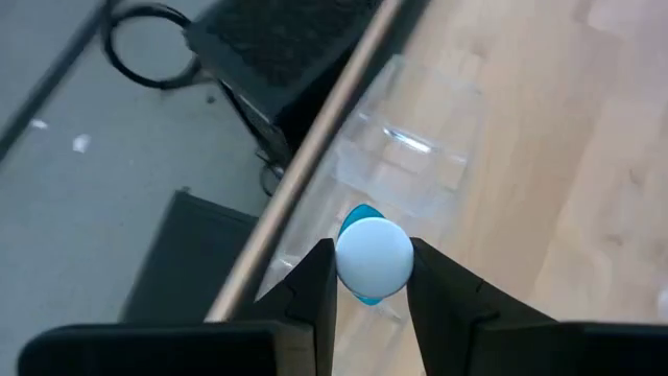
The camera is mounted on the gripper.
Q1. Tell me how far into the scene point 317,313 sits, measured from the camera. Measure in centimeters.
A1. around 6.2 centimeters

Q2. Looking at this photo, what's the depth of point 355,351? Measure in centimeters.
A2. around 22.1 centimeters

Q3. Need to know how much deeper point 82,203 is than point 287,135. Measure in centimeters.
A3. around 50.4 centimeters

